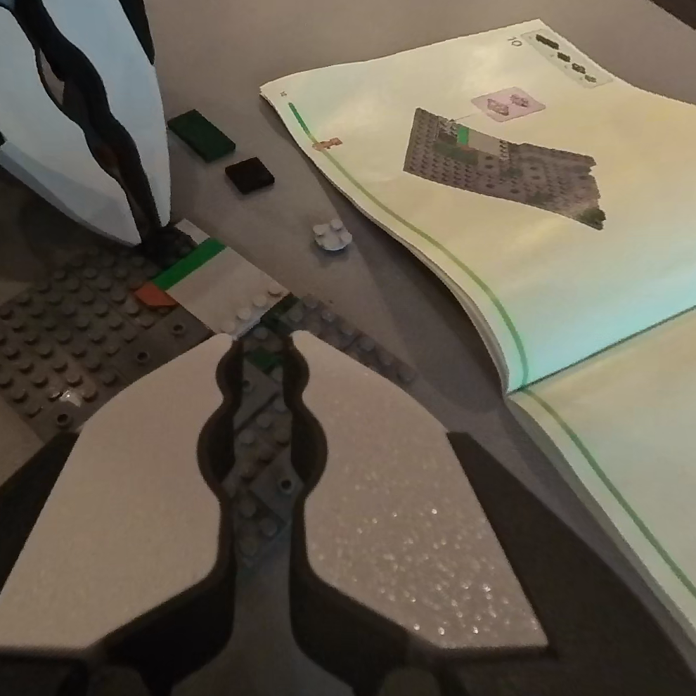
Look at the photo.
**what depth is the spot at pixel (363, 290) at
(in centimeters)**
22.2 cm

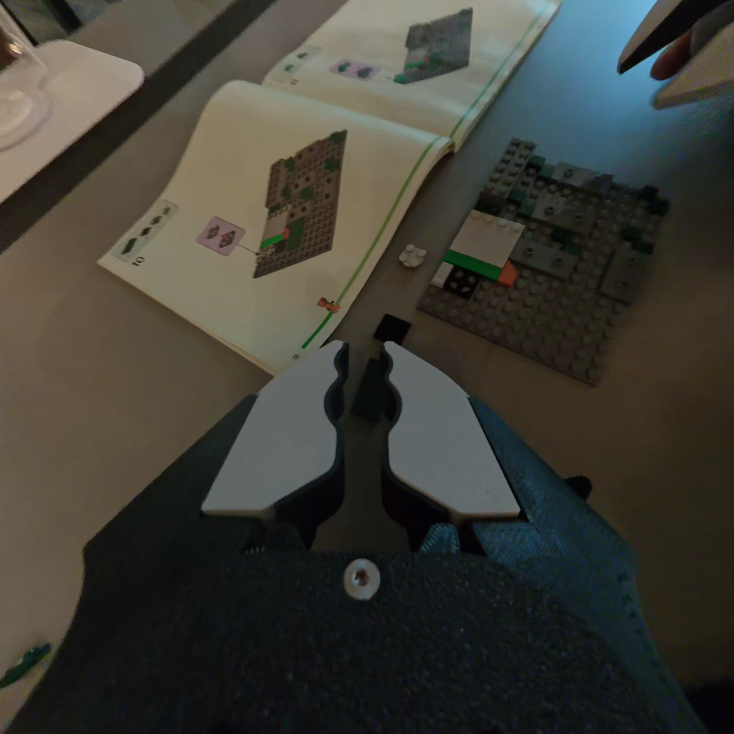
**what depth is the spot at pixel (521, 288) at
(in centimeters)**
17.0 cm

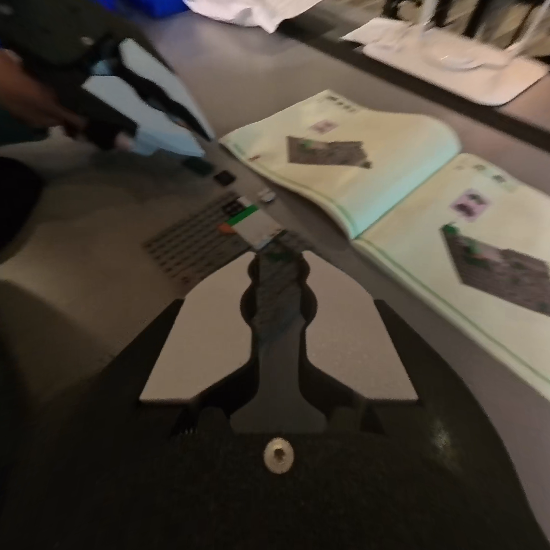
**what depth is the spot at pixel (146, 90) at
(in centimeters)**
22.7 cm

